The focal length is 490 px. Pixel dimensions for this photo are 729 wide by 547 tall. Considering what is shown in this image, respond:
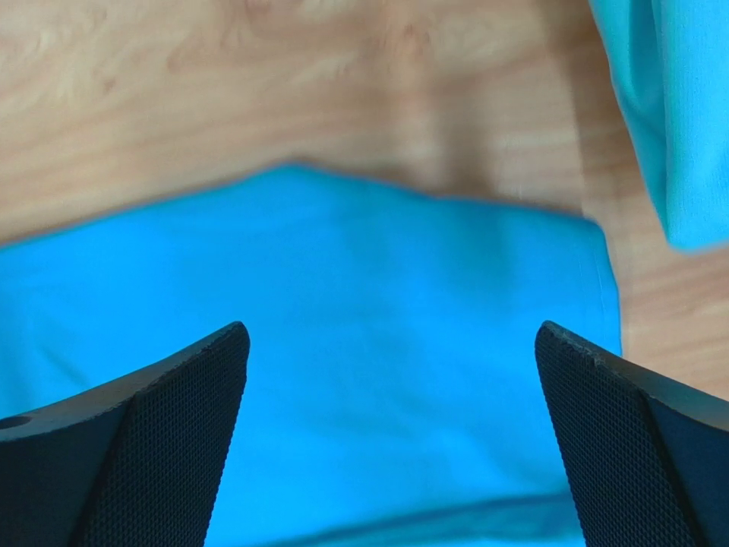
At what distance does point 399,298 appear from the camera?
231mm

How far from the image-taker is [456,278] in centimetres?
22.6

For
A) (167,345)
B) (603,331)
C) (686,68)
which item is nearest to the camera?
(686,68)

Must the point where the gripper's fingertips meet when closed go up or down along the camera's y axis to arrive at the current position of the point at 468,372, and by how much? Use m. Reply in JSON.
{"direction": "down", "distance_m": 0.032}

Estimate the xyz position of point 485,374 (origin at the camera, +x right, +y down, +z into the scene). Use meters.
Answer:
(0.060, 0.050, 0.237)

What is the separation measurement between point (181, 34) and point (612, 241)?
0.208 metres

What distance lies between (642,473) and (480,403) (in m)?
0.160

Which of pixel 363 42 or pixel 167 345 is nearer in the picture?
pixel 363 42

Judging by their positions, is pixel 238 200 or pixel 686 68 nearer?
pixel 686 68

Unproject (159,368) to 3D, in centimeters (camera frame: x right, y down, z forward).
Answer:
(-4.5, 2.1, 11.1)

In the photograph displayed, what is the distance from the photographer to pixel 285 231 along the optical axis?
22.7 centimetres

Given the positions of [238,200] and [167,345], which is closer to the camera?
[238,200]

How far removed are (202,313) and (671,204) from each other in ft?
0.667

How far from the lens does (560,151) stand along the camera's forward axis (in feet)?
0.676

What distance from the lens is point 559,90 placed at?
20.0cm

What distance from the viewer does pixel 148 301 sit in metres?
0.243

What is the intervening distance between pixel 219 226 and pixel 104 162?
0.058 m

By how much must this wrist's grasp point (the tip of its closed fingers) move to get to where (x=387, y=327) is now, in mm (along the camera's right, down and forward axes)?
(2, 9, 86)

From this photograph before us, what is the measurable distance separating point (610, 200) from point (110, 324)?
0.800ft

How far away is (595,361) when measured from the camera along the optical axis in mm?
107

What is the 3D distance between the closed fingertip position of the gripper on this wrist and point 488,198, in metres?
0.094

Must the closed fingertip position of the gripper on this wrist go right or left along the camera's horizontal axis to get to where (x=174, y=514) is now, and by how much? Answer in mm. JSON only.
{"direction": "left", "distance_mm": 49}

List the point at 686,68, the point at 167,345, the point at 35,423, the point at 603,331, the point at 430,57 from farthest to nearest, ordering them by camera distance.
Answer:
1. the point at 167,345
2. the point at 603,331
3. the point at 430,57
4. the point at 686,68
5. the point at 35,423

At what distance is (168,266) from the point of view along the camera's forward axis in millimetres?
237

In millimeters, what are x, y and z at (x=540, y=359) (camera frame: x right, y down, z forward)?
(54, 26, 146)

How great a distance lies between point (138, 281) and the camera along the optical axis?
241 millimetres

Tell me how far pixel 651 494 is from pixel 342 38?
0.191 m
